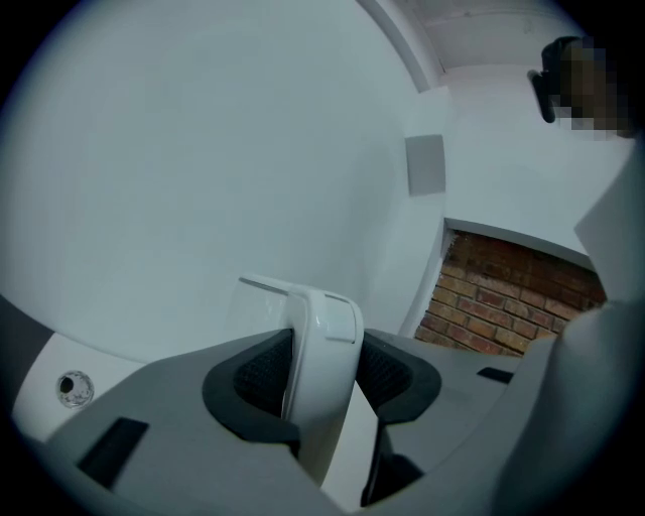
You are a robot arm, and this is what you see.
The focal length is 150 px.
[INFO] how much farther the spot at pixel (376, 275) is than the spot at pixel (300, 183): 25.0 cm
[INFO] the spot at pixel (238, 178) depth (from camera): 18.4 cm
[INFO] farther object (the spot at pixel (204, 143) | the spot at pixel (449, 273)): the spot at pixel (449, 273)
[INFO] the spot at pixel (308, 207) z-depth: 27.0 cm
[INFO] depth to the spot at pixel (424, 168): 44.4 cm
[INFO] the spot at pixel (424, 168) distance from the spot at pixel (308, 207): 49.0 cm
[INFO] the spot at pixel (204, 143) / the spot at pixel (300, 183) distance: 16.0 cm
